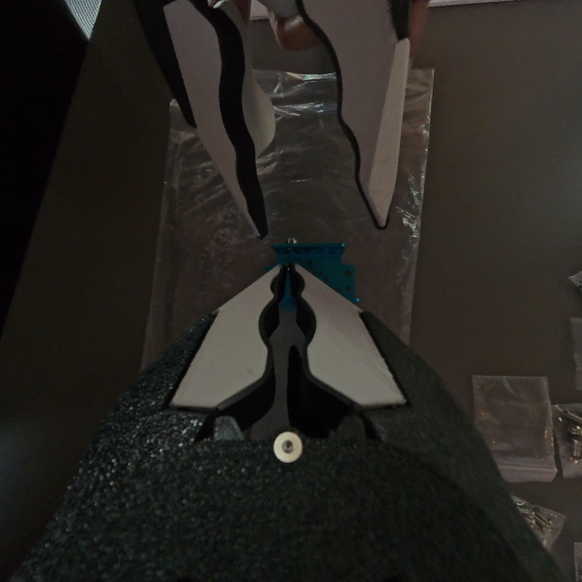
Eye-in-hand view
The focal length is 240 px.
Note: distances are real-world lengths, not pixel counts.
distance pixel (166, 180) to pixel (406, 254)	17.5 cm.
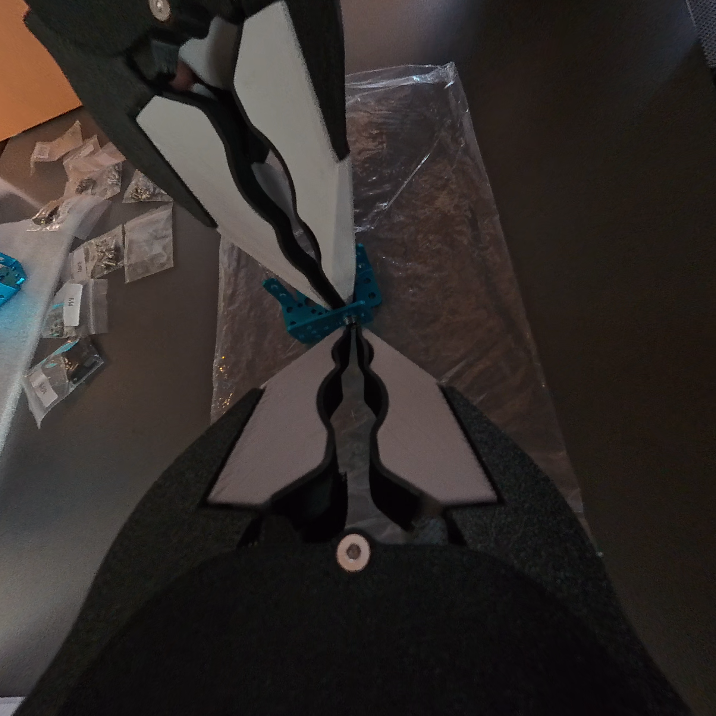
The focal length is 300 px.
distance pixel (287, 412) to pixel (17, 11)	40.5 cm.
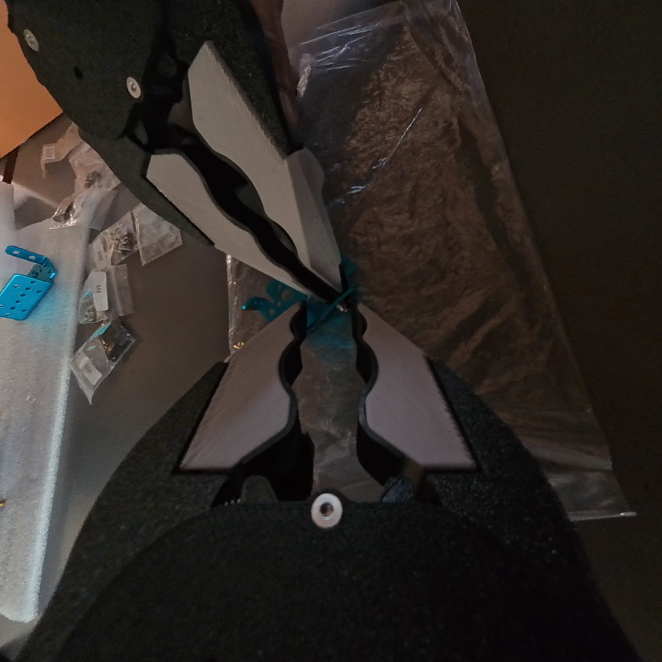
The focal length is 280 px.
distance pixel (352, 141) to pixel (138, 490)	20.4 cm.
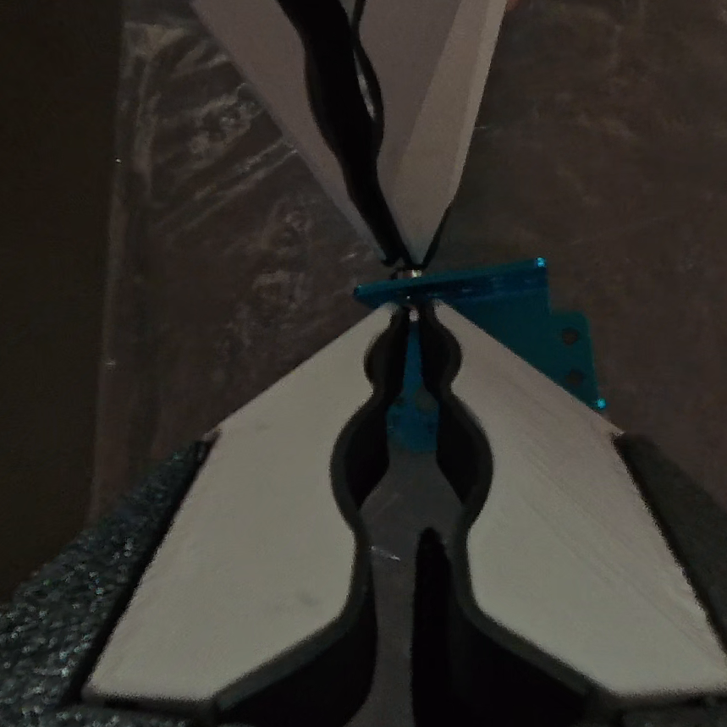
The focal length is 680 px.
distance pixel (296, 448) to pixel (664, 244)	10.8 cm.
